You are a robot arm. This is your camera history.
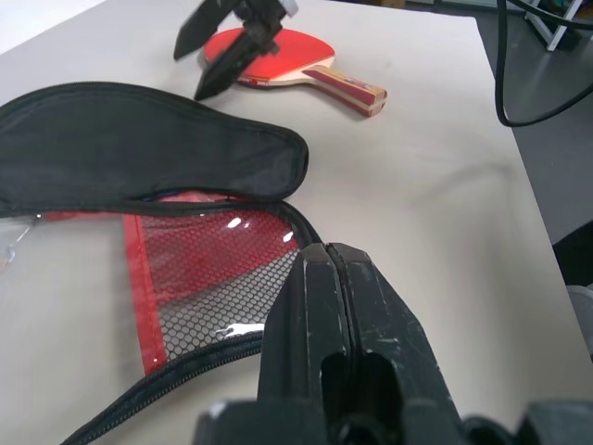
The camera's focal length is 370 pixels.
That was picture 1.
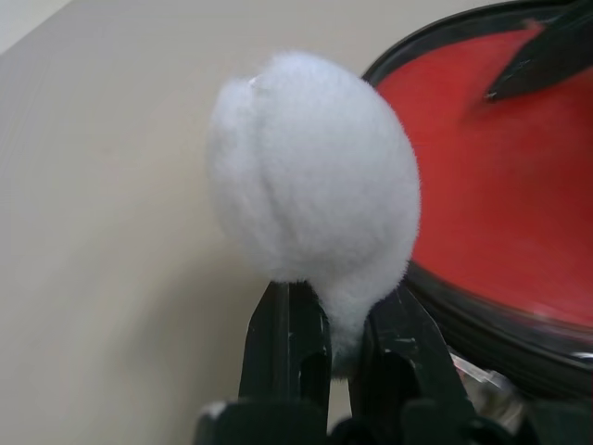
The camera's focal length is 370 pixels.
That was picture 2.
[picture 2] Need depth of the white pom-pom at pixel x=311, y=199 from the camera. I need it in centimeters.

5.7

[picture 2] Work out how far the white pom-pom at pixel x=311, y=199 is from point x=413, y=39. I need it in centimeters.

14.0

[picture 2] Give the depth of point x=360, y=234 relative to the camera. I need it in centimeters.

6.0

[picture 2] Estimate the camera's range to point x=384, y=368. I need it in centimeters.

6.0

